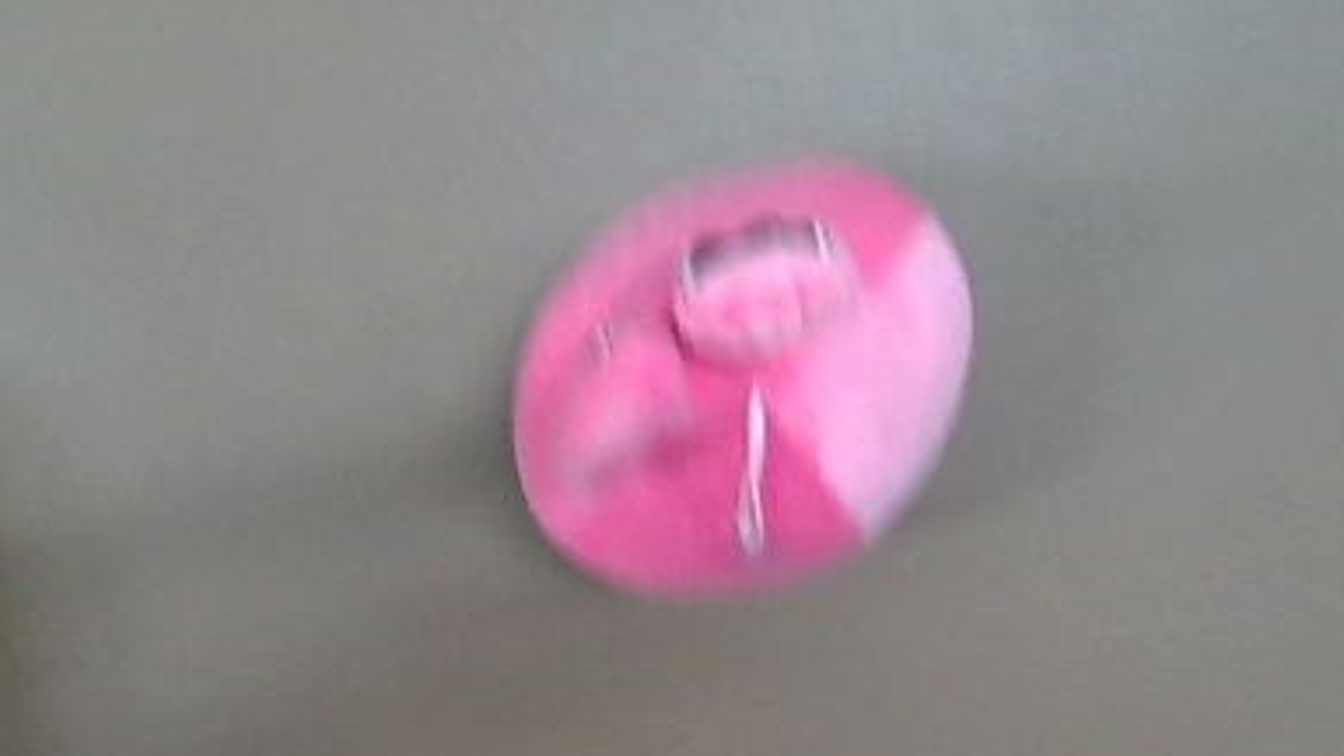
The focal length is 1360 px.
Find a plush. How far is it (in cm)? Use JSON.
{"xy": [747, 362], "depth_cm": 43.7}
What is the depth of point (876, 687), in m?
0.63
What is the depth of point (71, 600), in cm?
64.9
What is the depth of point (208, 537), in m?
0.64
